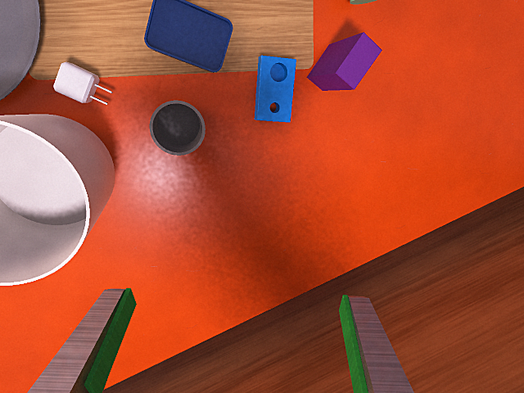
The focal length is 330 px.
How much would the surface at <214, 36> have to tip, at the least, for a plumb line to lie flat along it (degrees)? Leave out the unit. 90
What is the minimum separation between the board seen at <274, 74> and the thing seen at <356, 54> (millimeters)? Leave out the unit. 19
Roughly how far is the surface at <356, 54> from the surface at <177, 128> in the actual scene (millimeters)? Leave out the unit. 202
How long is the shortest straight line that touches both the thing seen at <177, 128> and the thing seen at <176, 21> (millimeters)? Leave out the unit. 40
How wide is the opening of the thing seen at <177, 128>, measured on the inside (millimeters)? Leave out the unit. 48
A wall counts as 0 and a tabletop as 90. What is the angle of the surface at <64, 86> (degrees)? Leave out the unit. 89
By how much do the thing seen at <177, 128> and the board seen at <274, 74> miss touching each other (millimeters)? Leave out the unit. 61
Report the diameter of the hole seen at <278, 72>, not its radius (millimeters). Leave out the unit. 20
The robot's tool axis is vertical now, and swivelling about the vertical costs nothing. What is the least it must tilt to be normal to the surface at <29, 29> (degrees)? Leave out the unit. 22
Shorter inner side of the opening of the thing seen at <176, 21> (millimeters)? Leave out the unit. 52
